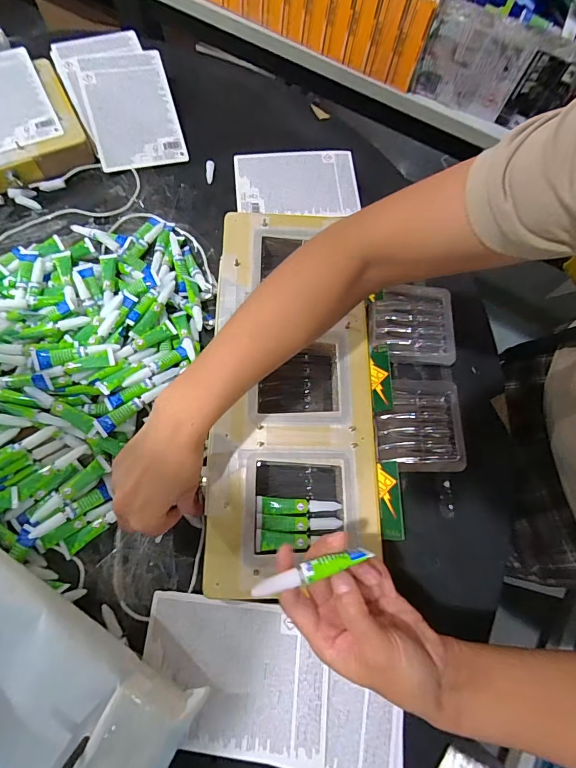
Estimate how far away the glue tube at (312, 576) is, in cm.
25.6
